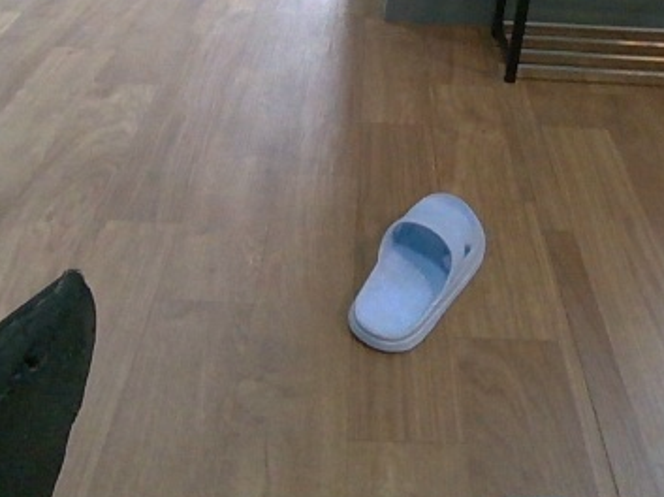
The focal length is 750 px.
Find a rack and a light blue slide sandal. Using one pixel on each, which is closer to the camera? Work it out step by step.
Rack: at (548, 49), depth ~ 130.1 cm
Light blue slide sandal: at (431, 251), depth ~ 78.7 cm
Depths: 78.7 < 130.1
Closer to the camera: light blue slide sandal
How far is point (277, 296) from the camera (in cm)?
79.1
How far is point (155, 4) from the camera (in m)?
1.460
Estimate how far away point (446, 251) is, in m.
0.774
